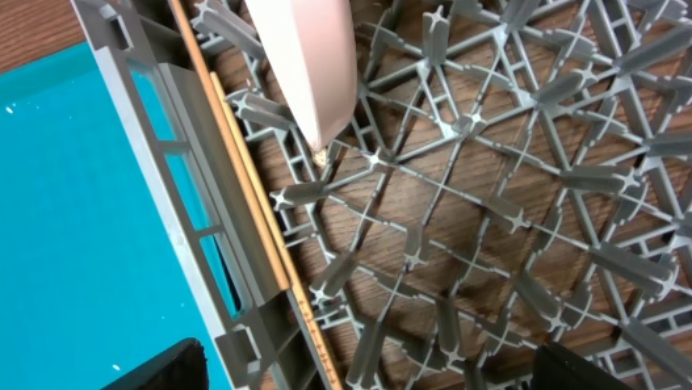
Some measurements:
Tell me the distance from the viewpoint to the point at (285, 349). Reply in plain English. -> Depth: 27.8 cm.
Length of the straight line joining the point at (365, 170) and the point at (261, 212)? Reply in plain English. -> Best guess: 7.6 cm.
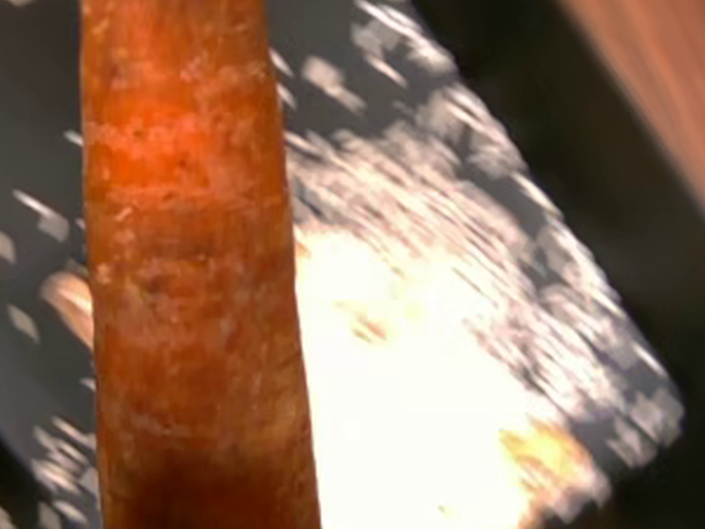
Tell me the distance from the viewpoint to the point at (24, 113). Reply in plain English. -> Depth: 17.7 cm.
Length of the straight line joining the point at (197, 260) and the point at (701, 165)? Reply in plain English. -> Best guess: 16.6 cm.
